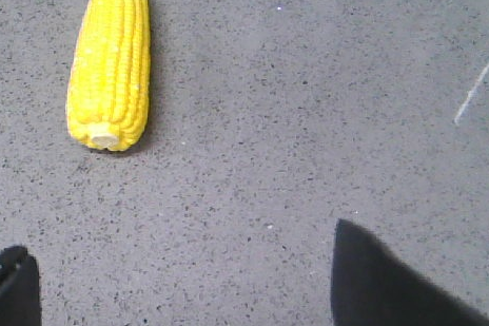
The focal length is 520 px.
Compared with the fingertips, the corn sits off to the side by five centimetres left.
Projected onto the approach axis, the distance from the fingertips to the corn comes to twenty-one centimetres.
